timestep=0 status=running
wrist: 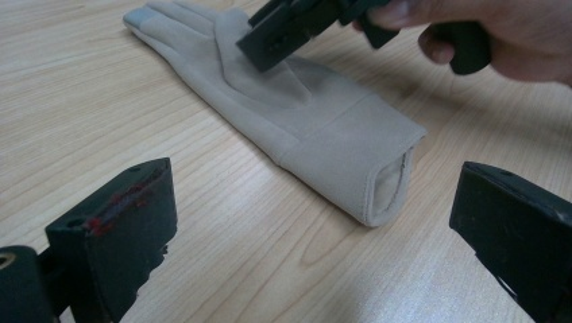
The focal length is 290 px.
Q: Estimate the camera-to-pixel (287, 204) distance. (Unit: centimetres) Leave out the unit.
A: 15
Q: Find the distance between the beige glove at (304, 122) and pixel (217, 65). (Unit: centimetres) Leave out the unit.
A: 7
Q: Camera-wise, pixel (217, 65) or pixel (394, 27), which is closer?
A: pixel (394, 27)
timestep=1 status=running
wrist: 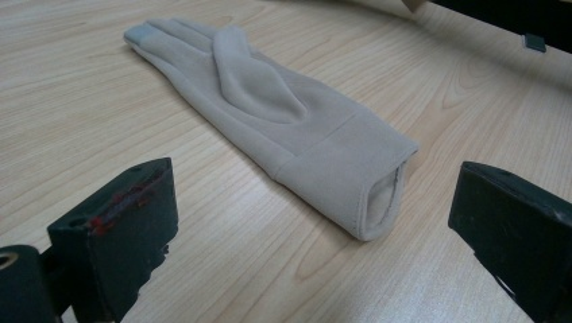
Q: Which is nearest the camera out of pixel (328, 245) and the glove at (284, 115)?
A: pixel (328, 245)
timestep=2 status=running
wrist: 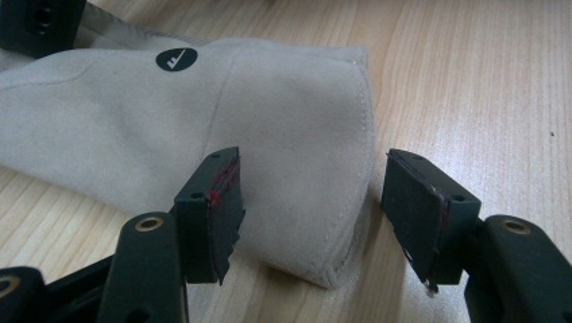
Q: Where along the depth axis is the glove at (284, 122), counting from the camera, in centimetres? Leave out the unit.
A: 11
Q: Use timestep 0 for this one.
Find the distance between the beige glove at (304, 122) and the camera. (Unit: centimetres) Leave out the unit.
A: 18
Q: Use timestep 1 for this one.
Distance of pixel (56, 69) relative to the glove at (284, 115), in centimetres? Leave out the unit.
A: 17
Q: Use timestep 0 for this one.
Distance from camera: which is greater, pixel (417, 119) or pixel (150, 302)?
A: pixel (417, 119)
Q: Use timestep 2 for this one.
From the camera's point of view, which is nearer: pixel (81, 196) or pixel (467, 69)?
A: pixel (81, 196)
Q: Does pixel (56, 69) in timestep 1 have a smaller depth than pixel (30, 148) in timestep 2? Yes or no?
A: no
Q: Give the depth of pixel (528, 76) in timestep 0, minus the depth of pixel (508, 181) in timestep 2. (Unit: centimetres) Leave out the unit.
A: 6
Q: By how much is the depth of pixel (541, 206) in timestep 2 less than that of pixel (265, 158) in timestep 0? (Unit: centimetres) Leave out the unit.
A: 6
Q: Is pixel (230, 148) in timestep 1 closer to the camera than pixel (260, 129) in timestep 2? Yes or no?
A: no
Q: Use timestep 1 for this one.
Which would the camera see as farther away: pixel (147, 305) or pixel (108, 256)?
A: pixel (147, 305)
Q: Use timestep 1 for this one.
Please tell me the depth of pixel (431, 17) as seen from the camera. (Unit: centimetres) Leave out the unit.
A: 37
